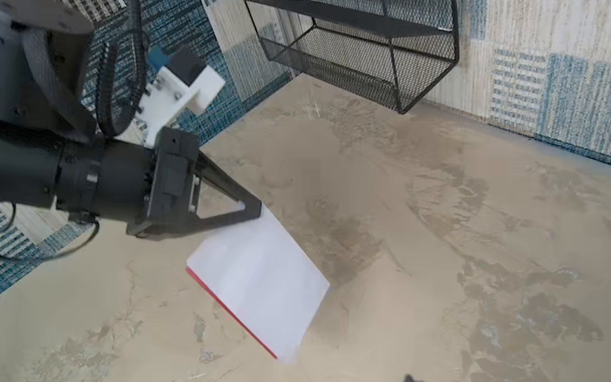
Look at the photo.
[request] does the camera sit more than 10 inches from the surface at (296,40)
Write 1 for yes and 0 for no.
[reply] 1
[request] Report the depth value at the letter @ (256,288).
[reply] 13.3 inches.
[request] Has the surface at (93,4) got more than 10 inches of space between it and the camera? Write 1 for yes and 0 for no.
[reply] 1
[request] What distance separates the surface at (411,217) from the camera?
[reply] 19.7 inches.
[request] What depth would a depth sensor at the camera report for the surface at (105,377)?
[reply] 18.2 inches.
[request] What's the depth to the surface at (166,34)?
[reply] 27.6 inches.
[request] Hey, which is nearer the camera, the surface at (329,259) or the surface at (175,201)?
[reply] The surface at (175,201).
